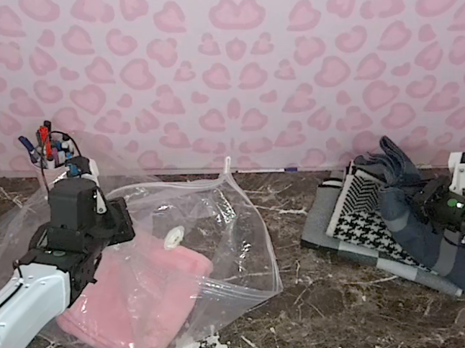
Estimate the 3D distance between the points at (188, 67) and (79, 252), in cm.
52.0
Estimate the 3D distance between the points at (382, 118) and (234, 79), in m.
0.340
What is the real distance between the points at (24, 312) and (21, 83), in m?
0.672
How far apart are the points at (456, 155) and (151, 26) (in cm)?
60.0
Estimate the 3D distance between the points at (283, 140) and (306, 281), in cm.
34.5
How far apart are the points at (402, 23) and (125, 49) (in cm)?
52.5
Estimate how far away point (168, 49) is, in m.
1.043
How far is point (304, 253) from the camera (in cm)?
108.6
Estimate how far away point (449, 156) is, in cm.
95.6
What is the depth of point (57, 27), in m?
1.004
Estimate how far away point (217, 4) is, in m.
0.975
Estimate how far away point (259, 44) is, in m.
1.039
